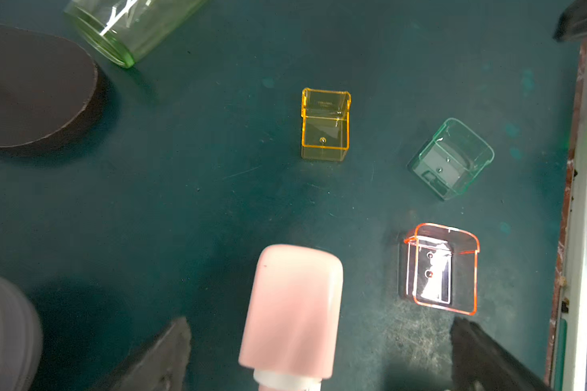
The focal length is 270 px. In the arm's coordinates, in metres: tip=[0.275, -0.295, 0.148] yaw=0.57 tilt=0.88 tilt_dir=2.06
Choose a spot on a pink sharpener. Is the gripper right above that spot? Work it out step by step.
Pink sharpener: at (295, 309)
Going straight down, the gripper lands at: (312, 324)
Offset right in the image ≈ -0.010 m
Offset up in the image ≈ 0.007 m
Image right, in the arm's axes = (cos(yaw), sin(yaw)) = (cos(0.57), sin(0.57)) = (0.842, 0.540)
Image up, in the arm's axes = (-sin(yaw), cos(yaw)) = (-0.540, 0.842)
Move = offset right × image right + offset up × image up = -0.010 × (0.842, 0.540) + 0.007 × (-0.540, 0.842) = (-0.012, 0.000) m
Target = tip + move = (0.275, -0.295) + (-0.012, 0.000) = (0.263, -0.295) m
Length of the move = √((-0.012)² + 0.000²) = 0.012 m
Lined up (within 0.02 m)? 0.012 < 0.02, so yes
